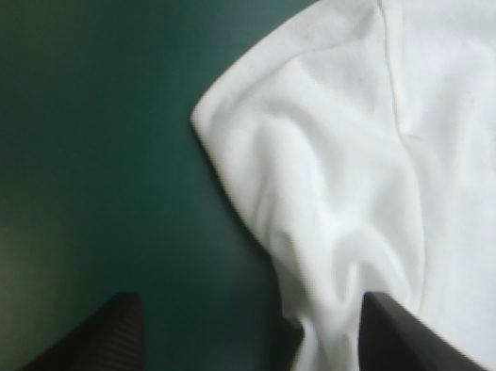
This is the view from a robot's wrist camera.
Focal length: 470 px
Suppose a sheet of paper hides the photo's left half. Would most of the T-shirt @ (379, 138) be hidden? no
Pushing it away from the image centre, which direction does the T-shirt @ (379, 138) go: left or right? right
